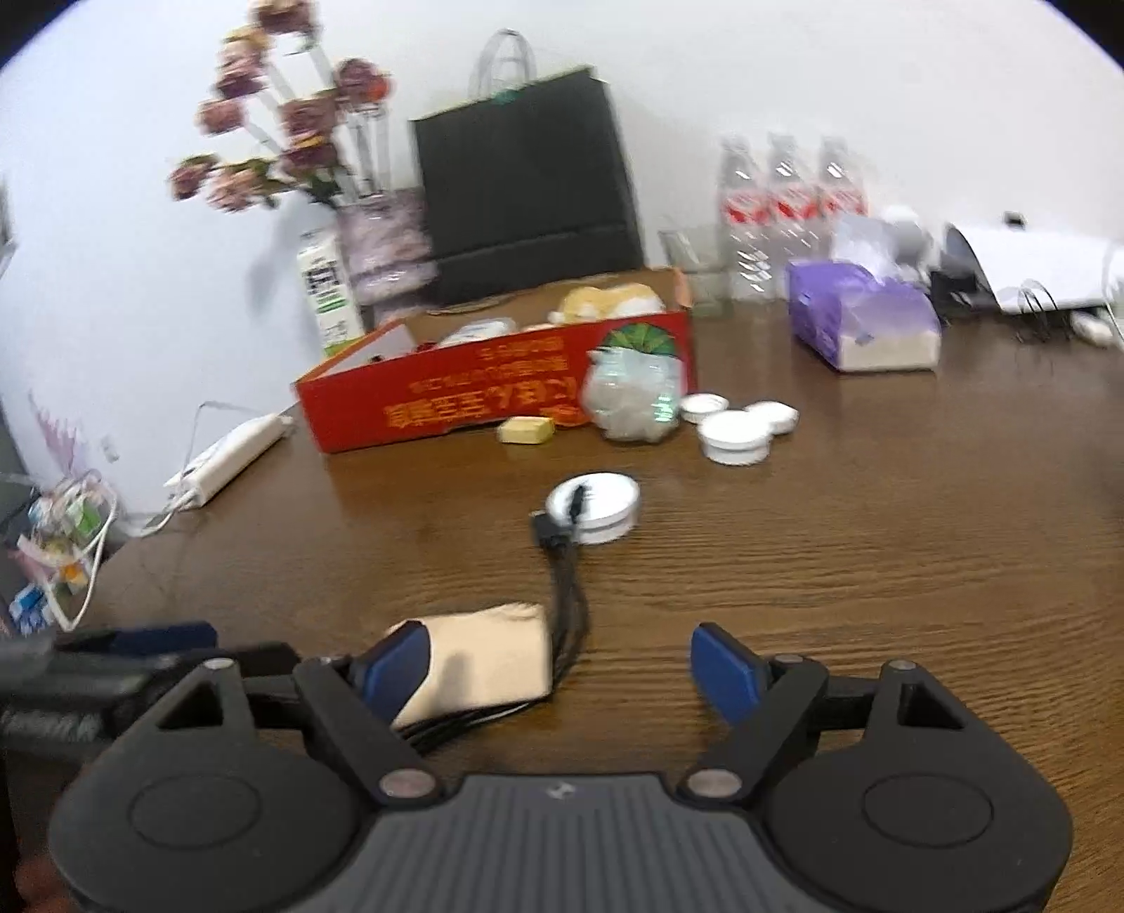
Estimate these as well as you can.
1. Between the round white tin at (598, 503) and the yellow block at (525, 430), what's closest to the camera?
round white tin
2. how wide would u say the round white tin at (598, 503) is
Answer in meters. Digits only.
0.042
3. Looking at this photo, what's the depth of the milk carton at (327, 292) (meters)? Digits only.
0.649
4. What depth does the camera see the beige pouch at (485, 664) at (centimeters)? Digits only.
17.5
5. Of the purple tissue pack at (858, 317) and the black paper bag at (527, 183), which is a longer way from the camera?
black paper bag
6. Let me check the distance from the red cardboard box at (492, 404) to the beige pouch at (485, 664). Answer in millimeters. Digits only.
235
